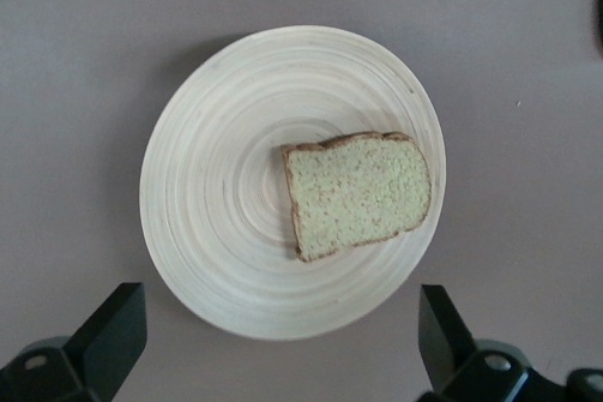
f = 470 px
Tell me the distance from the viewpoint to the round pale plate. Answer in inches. 17.0
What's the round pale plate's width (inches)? 11.7
